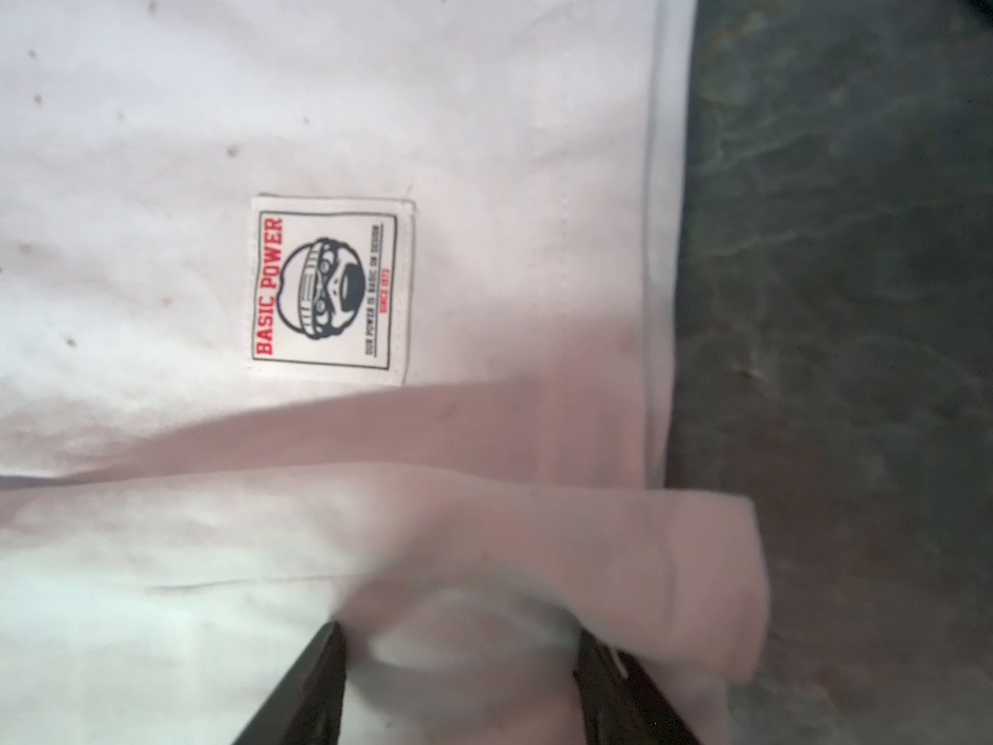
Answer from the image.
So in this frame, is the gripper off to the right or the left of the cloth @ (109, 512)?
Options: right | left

right

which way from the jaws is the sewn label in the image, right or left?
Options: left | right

left

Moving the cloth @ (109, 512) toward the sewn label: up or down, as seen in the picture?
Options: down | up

up

